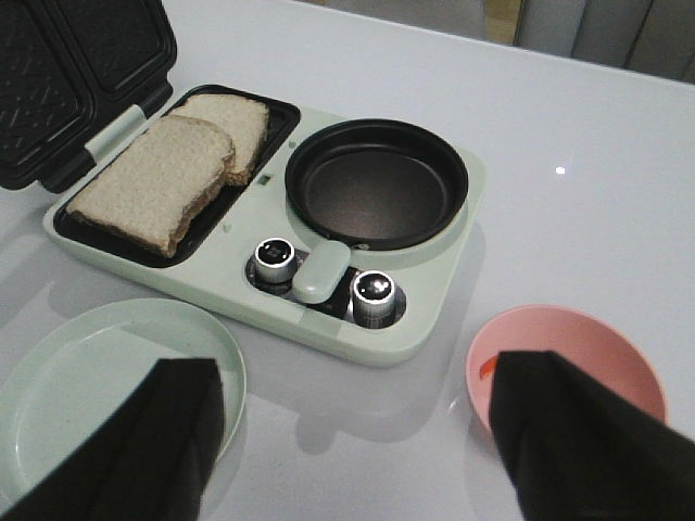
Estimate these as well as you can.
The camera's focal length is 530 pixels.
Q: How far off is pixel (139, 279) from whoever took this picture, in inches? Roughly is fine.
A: Pixel (139, 279) sits about 18 inches away.
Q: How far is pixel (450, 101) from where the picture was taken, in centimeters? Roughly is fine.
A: About 70 centimeters.
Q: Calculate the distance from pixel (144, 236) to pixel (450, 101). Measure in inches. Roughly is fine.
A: ~17 inches
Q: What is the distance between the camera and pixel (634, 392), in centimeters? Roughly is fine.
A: Close to 38 centimeters.
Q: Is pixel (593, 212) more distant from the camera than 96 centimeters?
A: Nope.
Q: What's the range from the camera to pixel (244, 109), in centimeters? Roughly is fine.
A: Estimated at 57 centimeters.
